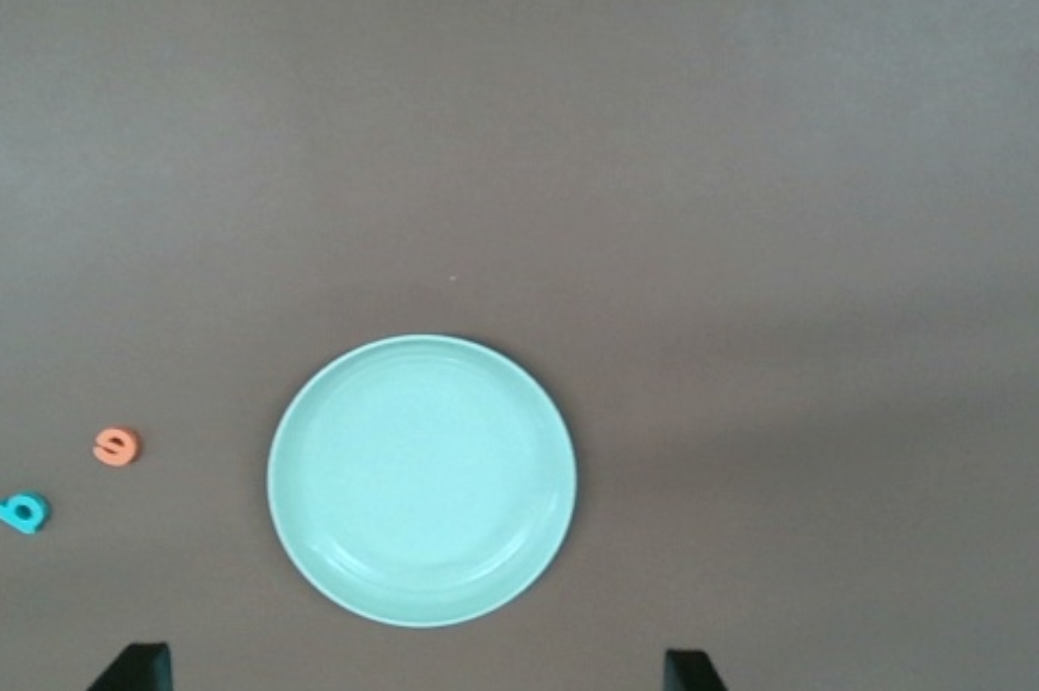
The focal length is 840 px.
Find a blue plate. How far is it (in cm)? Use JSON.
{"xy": [420, 458], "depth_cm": 55.8}
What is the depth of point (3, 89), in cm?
51.2
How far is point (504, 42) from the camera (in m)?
0.513
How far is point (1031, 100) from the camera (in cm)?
52.6
